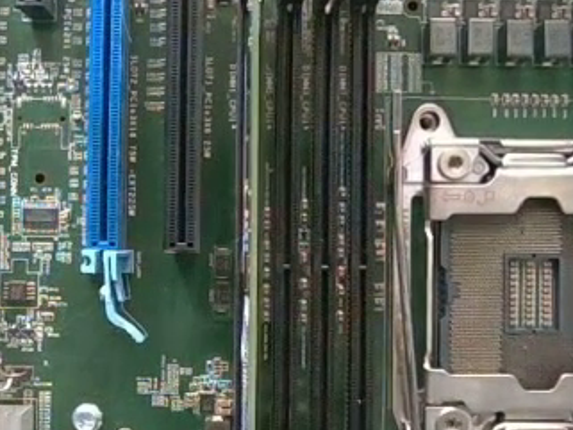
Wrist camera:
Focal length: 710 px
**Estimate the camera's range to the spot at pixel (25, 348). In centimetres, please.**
Depth: 18.8cm.

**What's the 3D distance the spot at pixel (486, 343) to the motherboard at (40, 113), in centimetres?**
They're about 13.8cm apart.

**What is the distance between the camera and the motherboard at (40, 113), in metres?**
0.192m, roughly.

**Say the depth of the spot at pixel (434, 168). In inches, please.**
Depth: 7.6in.

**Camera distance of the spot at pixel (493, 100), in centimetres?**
Roughly 20.1cm.

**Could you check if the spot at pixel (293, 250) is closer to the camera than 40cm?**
Yep.

